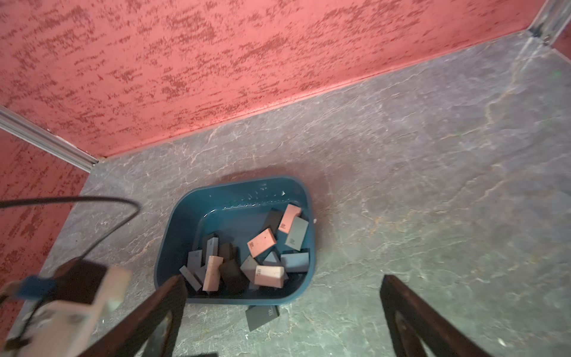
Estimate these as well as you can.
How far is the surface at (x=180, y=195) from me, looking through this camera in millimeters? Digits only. 452
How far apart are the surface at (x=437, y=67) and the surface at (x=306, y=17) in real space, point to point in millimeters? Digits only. 280
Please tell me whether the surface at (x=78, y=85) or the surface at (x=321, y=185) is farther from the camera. surface at (x=78, y=85)
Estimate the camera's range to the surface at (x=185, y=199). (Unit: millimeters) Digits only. 355
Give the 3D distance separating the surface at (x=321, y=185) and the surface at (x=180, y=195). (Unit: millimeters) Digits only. 313
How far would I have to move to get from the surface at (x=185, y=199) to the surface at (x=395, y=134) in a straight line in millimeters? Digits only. 393
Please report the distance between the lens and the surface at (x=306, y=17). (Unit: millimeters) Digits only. 369
